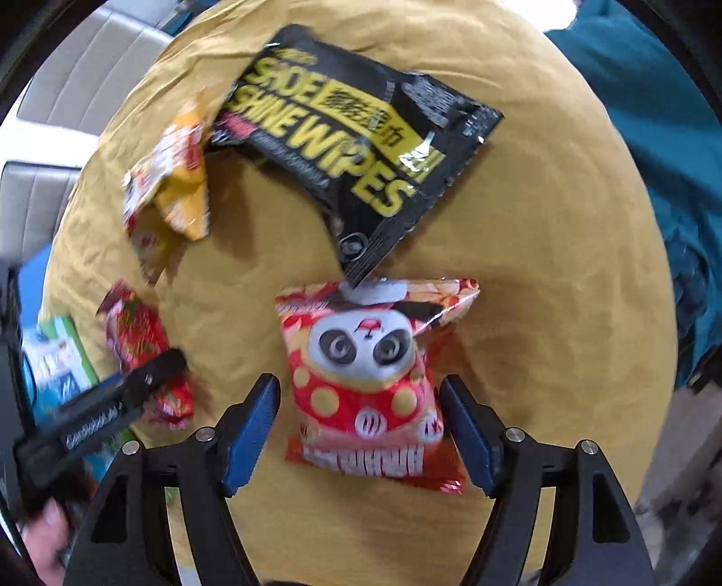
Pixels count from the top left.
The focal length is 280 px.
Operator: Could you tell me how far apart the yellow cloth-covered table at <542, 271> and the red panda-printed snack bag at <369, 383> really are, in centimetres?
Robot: ~8.5 centimetres
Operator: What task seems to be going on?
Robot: Picking up small packaged items
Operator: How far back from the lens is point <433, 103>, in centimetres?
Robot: ~8.8 centimetres
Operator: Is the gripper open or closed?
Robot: The gripper is open, with its two fingers spread apart.
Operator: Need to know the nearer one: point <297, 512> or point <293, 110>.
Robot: point <293, 110>
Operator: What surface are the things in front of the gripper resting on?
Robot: They are resting on a wrinkled, yellowish-tan cloth.
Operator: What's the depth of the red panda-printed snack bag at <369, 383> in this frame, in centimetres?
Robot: ~9.7 centimetres
